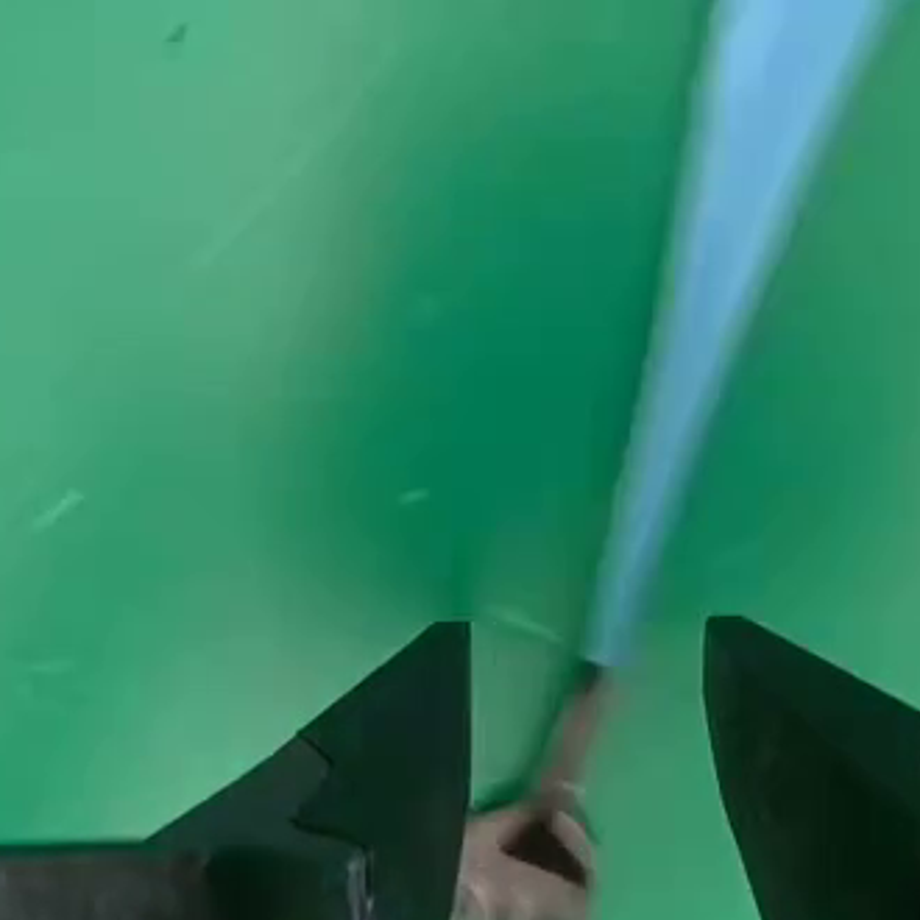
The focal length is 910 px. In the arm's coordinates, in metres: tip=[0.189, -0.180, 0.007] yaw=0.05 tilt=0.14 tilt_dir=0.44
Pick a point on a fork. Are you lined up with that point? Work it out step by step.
Fork: at (703, 330)
Spot straight below the gripper: (565, 621)
Offset right in the image ≈ 0.016 m
Offset up in the image ≈ 0.038 m
Image right, in the arm's axes = (cos(yaw), sin(yaw)) = (cos(0.05), sin(0.05)) = (0.999, 0.050)
Image up, in the arm's axes = (-sin(yaw), cos(yaw)) = (-0.050, 0.999)
Move = offset right × image right + offset up × image up = 0.016 × (0.999, 0.050) + 0.038 × (-0.050, 0.999) = (0.014, 0.039) m
New position = tip + move = (0.189, -0.180) + (0.014, 0.039) = (0.203, -0.141) m
Length of the move = √(0.014² + 0.039²) = 0.041 m
Lined up (within 0.02 m)? 0.041 ≥ 0.02, so no
